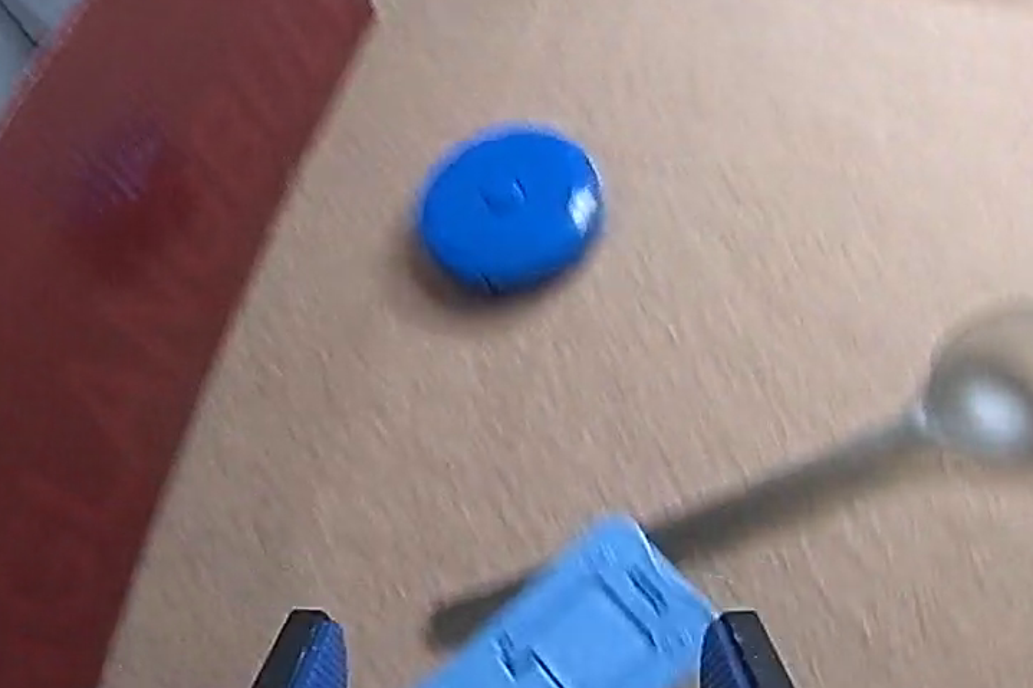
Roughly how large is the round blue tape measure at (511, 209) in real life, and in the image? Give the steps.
True size ≈ 4.9 cm
Edges: (427, 250), (595, 169)
Size in pixels = √((595 − 427)² + (250 − 169)²) = 187 px
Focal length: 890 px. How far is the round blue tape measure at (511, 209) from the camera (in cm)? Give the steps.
Distance from the camera = focal length × true size / size in pixels = 890 × 4.9 / 187 = 23.3 cm
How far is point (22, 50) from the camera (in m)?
0.341
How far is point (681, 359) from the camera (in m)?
0.214
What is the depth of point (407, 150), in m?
0.265
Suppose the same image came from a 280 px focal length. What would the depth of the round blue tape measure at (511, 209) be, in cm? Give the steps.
Distance from the camera = focal length × true size / size in pixels = 280 × 4.9 / 187 = 7.3 cm
